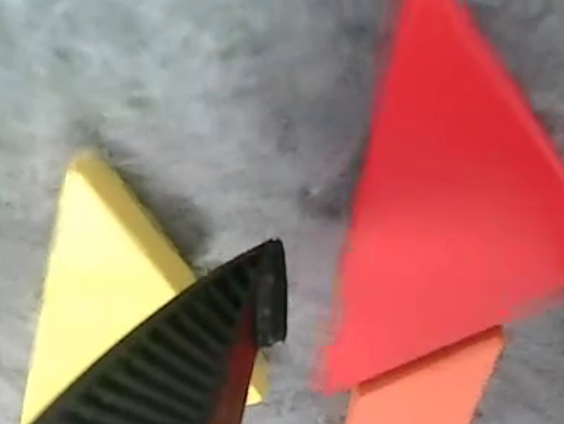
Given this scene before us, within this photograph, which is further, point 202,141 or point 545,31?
point 202,141

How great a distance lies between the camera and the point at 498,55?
4.01 inches

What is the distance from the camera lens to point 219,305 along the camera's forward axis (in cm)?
10.7

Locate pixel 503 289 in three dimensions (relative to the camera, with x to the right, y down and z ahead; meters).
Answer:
(0.043, 0.015, 0.124)

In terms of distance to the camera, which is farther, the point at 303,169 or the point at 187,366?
the point at 303,169

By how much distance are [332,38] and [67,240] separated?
61 mm

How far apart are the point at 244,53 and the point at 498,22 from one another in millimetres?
41

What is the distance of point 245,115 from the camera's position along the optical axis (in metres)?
0.114

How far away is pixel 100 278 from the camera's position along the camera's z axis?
130mm

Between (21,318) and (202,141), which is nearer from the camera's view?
(202,141)

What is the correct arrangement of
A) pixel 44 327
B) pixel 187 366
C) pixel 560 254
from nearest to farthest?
pixel 187 366, pixel 560 254, pixel 44 327

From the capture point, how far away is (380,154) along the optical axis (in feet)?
0.362

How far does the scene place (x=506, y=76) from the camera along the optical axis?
10.3cm

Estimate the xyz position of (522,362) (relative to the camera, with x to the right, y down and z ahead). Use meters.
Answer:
(0.053, 0.033, 0.144)

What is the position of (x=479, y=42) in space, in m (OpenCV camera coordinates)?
(0.031, -0.027, 0.099)

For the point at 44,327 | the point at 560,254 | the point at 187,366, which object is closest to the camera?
the point at 187,366

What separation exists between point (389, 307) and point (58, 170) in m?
0.068

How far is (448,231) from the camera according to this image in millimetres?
118

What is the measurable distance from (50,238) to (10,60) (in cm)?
3.9

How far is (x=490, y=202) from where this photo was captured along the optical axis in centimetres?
11.3

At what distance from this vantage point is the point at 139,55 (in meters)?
0.110

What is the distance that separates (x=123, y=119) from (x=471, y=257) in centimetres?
6.8
